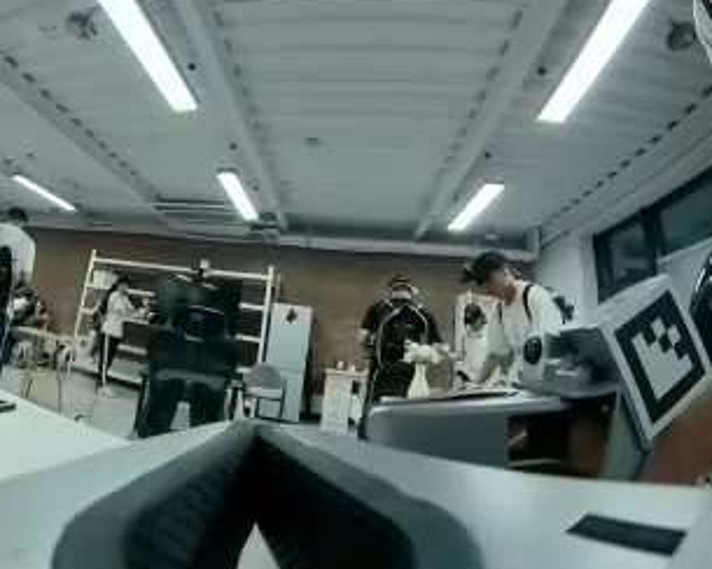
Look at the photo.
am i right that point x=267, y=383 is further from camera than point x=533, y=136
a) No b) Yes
b
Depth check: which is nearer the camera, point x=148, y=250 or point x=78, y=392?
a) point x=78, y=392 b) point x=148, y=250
a
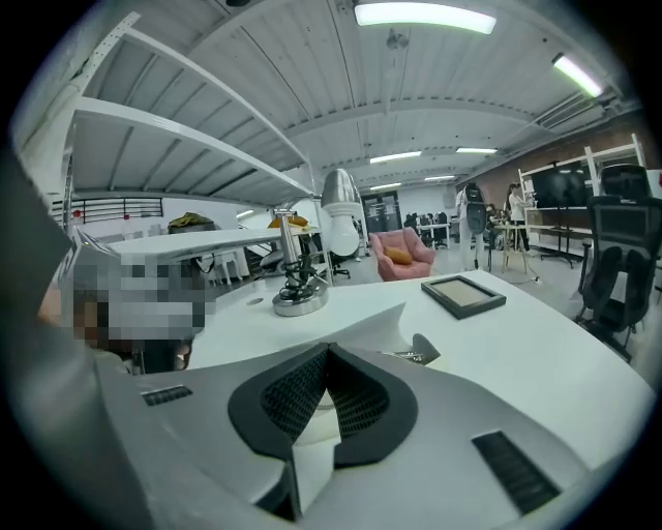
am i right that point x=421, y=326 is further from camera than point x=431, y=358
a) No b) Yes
b
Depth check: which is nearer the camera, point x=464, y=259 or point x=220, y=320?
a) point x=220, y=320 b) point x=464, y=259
a
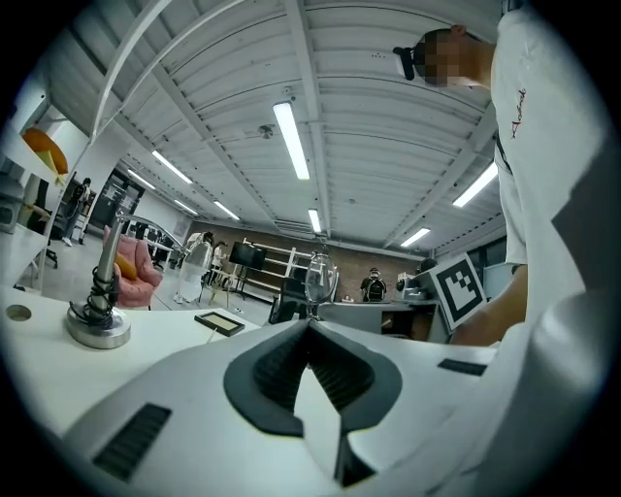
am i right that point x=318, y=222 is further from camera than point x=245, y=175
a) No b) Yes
b
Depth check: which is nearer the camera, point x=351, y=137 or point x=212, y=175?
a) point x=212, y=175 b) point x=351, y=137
b
